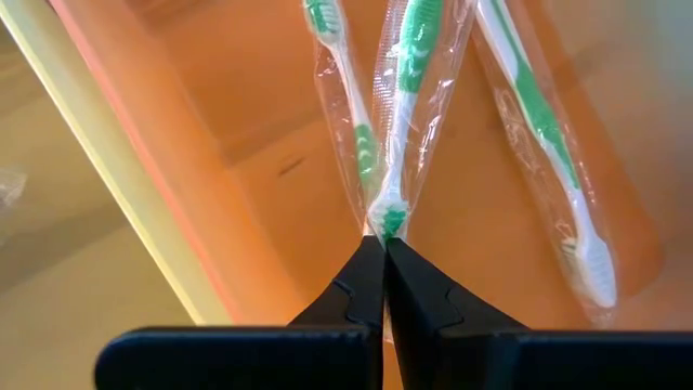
How far is point [472, 120] to the green toothbrush at [409, 76]? A rough figure will do. -> 6 cm
Which is closer to the camera if you compare point [499, 174] and the orange bin at [162, 119]? -> the orange bin at [162, 119]
Pick the nearer of point [190, 221] and point [526, 46]. -> point [190, 221]
the depth at the green toothbrush at [409, 76]? A rough figure will do. -> 11 cm
What's the range from the camera to point [665, 147]? A rough figure will do. -> 17 cm
I'd like the distance from the camera to point [276, 181]. A rough figure will do. -> 14 cm
